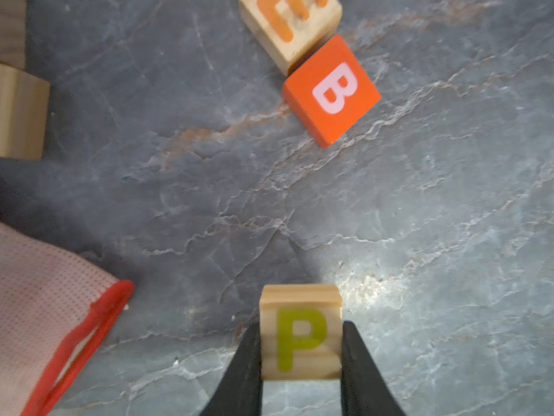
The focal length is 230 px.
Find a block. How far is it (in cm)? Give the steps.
Position in the image: (300, 309)
Opposite edges: (260, 332), (341, 331)
Apparent size = sqrt((341 - 260)**2 + (332 - 331)**2) = 81 px
Physical size ~ 2.9 cm
Depth = focal length * physical size / apparent size = 230 * 2.9 / 81 = 8.2 cm
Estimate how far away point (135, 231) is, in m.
0.103
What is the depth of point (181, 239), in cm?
10.5
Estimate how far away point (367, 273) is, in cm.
11.8
